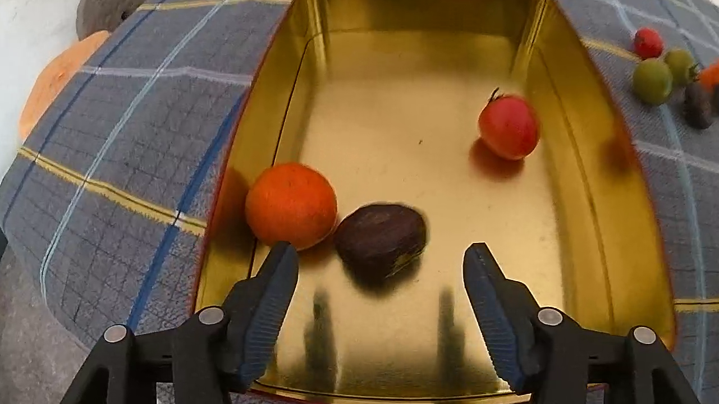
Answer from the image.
Listing the red tomato seen at (509, 124) and the orange seen at (291, 202) by position from left to right, someone accidentally reversed the order. Which ended up last, the orange seen at (291, 202) or the red tomato seen at (509, 124)?
=> The orange.
Would a block dropped immediately to the image-right of the orange seen at (291, 202) crowd the space between the orange seen at (291, 202) and the red tomato seen at (509, 124)?
=> Yes.
With y pointing up, when moving the mouse from the red tomato seen at (509, 124) to the dark wrinkled fruit seen at (381, 238), is the vertical offset negative or positive?
=> Negative.
